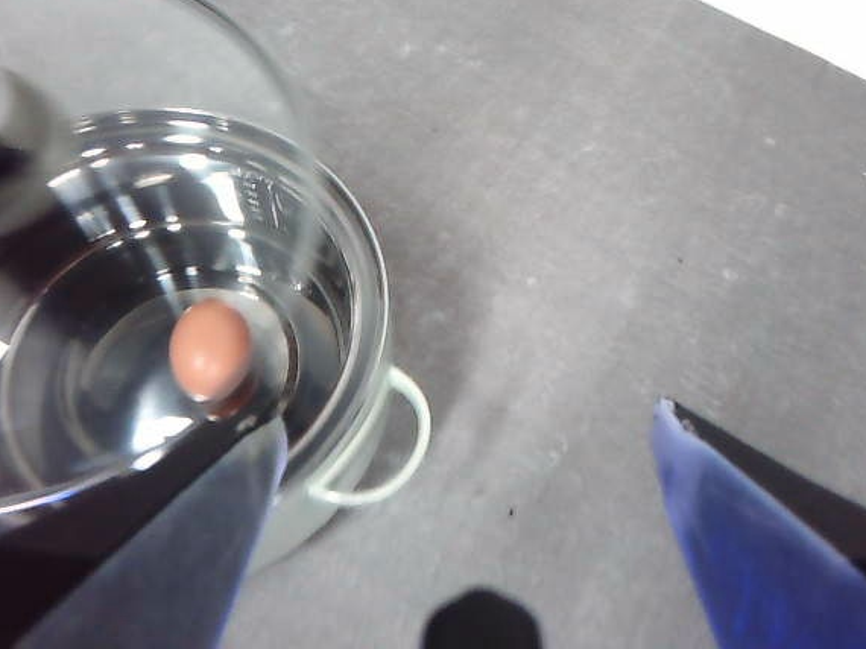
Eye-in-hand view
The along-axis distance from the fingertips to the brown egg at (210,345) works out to 8.7 inches.
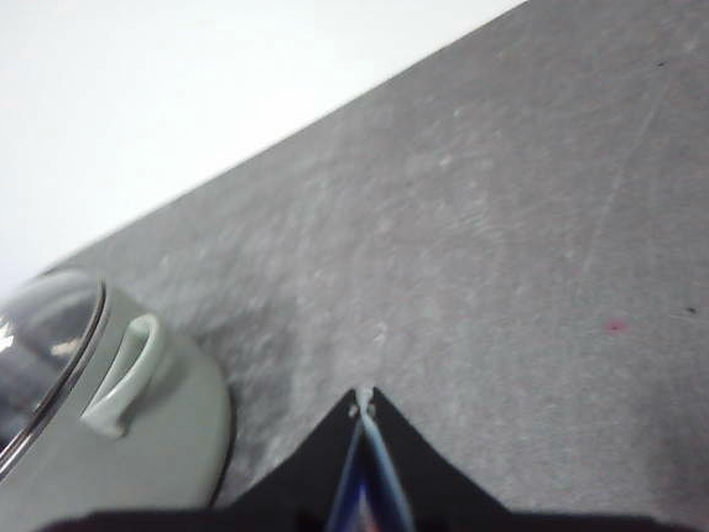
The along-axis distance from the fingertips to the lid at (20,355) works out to 11.3 inches.
